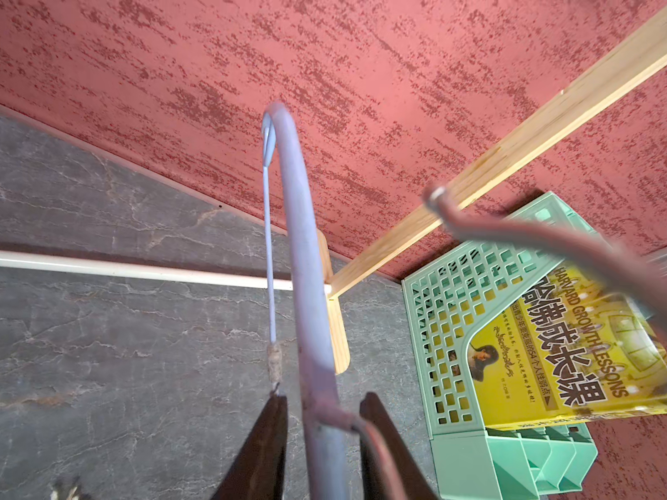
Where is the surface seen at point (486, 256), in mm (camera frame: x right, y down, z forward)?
(236, 9, 445)

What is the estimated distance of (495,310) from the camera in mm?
408

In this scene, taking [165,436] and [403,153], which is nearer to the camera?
[165,436]

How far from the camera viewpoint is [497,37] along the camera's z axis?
0.275 meters

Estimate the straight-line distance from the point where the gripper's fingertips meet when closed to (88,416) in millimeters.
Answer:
259

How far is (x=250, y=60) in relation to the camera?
0.290 m

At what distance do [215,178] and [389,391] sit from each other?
0.395m

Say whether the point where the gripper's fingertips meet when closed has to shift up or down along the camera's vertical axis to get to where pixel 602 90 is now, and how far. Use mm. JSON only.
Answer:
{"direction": "up", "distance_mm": 154}

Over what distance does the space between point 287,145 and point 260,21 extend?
23.8cm

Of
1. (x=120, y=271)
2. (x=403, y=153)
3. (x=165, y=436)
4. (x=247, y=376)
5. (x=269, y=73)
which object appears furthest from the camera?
(x=403, y=153)

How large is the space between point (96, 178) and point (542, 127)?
1.509 ft

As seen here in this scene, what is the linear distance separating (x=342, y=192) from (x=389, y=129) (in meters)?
0.112

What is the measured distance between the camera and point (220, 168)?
0.394 m

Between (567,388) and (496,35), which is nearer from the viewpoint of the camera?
(496,35)

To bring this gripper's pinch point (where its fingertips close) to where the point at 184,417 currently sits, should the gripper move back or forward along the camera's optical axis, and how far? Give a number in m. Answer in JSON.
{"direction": "forward", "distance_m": 0.173}

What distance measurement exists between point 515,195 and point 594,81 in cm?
24.1

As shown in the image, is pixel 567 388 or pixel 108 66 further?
pixel 567 388

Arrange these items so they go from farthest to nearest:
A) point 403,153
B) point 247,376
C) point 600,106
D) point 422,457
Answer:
point 422,457, point 403,153, point 247,376, point 600,106

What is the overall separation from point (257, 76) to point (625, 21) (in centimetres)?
35.2

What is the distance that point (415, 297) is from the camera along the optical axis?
1.747 feet

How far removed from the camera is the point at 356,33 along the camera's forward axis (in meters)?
0.272

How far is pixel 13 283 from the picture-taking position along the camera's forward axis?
24.0cm

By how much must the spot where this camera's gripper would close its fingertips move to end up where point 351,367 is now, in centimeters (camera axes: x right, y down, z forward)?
(2.9, 10.8, 31.2)

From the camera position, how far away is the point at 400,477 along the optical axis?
6.2 centimetres

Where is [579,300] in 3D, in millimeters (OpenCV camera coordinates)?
(295, 57, 351)

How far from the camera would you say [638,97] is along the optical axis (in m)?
0.320

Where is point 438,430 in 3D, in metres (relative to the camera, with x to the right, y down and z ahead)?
(0.153, 0.247, 0.419)
